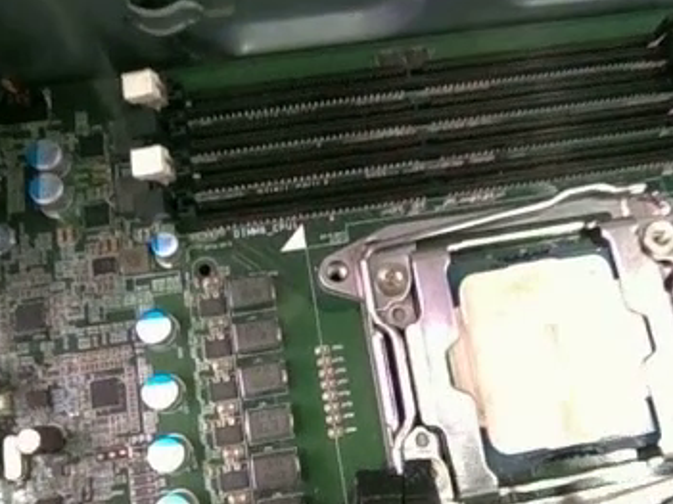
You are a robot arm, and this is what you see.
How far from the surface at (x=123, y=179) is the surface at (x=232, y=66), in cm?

4.2 cm.

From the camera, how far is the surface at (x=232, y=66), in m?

0.202 m.

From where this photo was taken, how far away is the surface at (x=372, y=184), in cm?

19.5 cm.

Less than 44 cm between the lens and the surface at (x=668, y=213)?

Yes.

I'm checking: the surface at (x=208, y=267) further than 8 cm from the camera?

Yes.

